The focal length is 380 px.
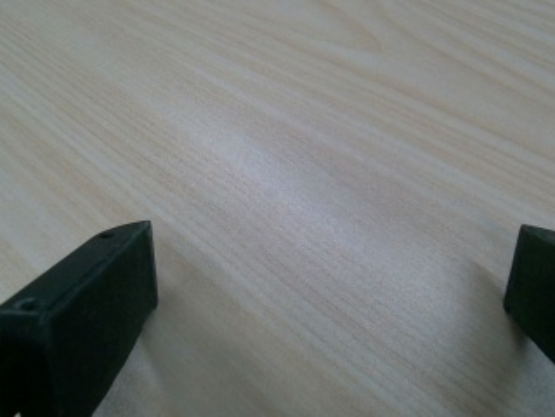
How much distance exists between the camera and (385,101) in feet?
0.423

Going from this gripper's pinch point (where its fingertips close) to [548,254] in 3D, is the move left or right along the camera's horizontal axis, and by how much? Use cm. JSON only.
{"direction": "right", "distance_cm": 3.9}

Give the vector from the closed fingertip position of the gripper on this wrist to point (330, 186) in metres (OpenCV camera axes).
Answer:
(0.003, -0.013, 0.002)

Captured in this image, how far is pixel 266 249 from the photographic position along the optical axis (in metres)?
0.105

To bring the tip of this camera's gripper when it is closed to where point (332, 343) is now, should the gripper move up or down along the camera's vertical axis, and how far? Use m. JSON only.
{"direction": "down", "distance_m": 0.027}

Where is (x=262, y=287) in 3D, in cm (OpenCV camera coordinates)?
(-0.4, 2.1, 10.1)

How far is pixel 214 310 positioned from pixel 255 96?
0.074m

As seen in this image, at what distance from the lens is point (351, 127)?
0.407ft

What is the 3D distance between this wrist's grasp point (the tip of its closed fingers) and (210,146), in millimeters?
45

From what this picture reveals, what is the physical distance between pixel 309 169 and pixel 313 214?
0.016m

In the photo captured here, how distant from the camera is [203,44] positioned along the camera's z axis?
145 mm

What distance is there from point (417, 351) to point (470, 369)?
0.043 ft

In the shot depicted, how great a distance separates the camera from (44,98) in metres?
0.134

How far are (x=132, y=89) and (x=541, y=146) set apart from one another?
140mm

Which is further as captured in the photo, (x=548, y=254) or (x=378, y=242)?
(x=378, y=242)

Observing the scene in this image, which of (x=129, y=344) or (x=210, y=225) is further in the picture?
(x=210, y=225)

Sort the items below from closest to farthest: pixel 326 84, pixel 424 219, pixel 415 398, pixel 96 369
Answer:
pixel 96 369 < pixel 415 398 < pixel 424 219 < pixel 326 84

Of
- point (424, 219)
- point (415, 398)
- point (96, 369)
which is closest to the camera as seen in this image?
point (96, 369)

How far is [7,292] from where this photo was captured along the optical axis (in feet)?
0.335

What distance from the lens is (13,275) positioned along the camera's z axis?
0.104 m

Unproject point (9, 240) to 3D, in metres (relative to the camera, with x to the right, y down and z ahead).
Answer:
(-0.076, 0.009, 0.109)

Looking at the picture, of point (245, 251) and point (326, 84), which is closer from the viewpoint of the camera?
point (245, 251)

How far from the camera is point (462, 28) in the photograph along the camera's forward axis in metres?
0.145

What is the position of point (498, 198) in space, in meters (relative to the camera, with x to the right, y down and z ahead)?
(0.066, -0.003, 0.110)

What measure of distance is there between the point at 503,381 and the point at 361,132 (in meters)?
0.080

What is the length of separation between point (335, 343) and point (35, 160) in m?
0.107

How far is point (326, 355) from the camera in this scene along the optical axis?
9.2 cm
